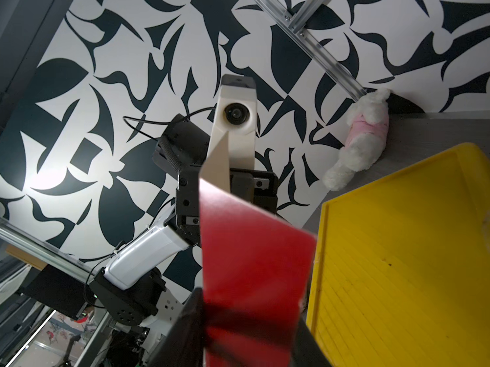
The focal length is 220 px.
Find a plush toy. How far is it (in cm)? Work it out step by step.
Position in the image: (366, 114)
Opposite edges: (346, 183), (379, 88)
Span in the image = √((379 − 346)² + (183 − 88)²) = 101 px
True span ≈ 27.3 cm
Depth = focal length × true span / span in the image = 220 × 27.3 / 101 = 59.5 cm
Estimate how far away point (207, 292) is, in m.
0.073
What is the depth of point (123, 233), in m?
0.773
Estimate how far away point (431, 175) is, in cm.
22.4
